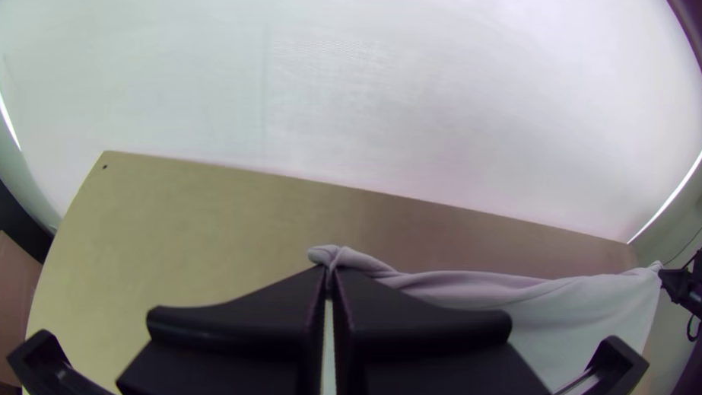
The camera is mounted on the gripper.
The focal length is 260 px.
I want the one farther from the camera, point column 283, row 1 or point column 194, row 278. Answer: point column 194, row 278
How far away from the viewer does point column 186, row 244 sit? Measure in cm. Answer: 18.8
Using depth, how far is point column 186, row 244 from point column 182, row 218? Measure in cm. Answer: 2.8
